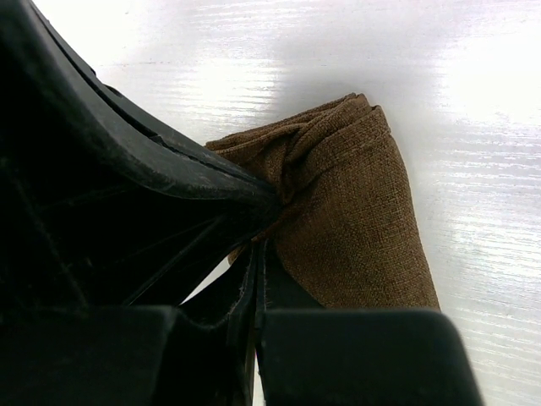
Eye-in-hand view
<question>Find which of the point at 254,300 and the point at 262,69 lies farther from the camera.
1: the point at 254,300
2: the point at 262,69</question>
<answer>2: the point at 262,69</answer>
<question>From the point at 450,372, how far is the point at 299,244?
1: 2.0 cm
2: 6.5 cm
3: 11.8 cm
4: 3.6 cm</question>
<answer>3: 11.8 cm</answer>
<question>What depth does the camera see the point at 323,301 at?
1: 29.9 cm
2: 15.0 cm
3: 7.6 cm</question>
<answer>2: 15.0 cm</answer>
<question>How far is the point at 299,244 from where the picture was taken?
1: 4.4 cm
2: 14.8 cm
3: 8.0 cm
4: 27.2 cm</question>
<answer>2: 14.8 cm</answer>
<question>How far does the point at 450,372 lie from the point of view of this shot?
1: 5.1 cm
2: 3.0 cm
3: 8.7 cm</question>
<answer>2: 3.0 cm</answer>
<question>Range to the point at 266,227?
1: 13.9 cm
2: 6.6 cm
3: 3.1 cm</question>
<answer>1: 13.9 cm</answer>
<question>What is the distance between the camera and the point at 300,86?
1: 7.4 cm
2: 10.4 cm
3: 14.8 cm</question>
<answer>3: 14.8 cm</answer>
<question>how far the point at 266,227 from the point at 300,86
1: 11.4 cm
2: 20.4 cm
3: 6.4 cm</question>
<answer>3: 6.4 cm</answer>
